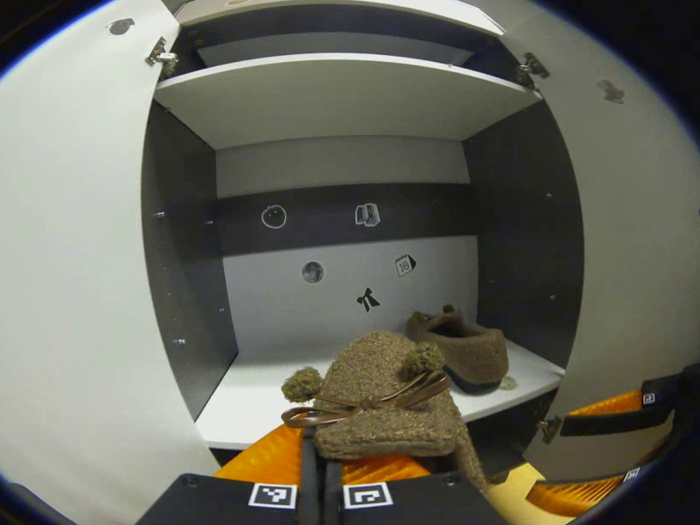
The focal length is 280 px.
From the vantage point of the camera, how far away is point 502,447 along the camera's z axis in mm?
327

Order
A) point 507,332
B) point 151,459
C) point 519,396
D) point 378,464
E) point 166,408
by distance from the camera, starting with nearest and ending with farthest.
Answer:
point 378,464 → point 151,459 → point 166,408 → point 519,396 → point 507,332

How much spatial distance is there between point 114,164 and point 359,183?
1.309ft

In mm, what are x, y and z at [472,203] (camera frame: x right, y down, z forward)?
(252, -140, 512)

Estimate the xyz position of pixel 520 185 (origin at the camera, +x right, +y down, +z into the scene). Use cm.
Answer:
(27.9, -14.7, 37.1)

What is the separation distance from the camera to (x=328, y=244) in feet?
1.580

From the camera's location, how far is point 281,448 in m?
0.087

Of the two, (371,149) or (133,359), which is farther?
(371,149)

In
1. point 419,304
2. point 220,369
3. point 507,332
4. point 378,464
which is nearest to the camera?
point 378,464

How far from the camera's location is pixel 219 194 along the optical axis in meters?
0.449

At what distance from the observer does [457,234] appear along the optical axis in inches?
20.15

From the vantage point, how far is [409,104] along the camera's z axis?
1.157 ft

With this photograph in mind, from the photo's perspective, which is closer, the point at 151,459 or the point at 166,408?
the point at 151,459

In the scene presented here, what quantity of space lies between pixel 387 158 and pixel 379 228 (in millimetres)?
154

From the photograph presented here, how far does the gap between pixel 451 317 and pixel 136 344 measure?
0.383 m

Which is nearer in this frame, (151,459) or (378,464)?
(378,464)

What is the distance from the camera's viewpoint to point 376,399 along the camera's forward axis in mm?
110

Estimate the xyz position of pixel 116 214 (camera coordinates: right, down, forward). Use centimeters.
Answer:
(-17.0, -4.6, 14.6)

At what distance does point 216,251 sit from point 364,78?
377mm

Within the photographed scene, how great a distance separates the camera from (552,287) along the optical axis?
1.056 ft

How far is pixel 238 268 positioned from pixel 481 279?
1.548 feet

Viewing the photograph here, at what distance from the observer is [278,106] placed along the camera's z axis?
330mm

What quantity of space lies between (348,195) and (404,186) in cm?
10.8
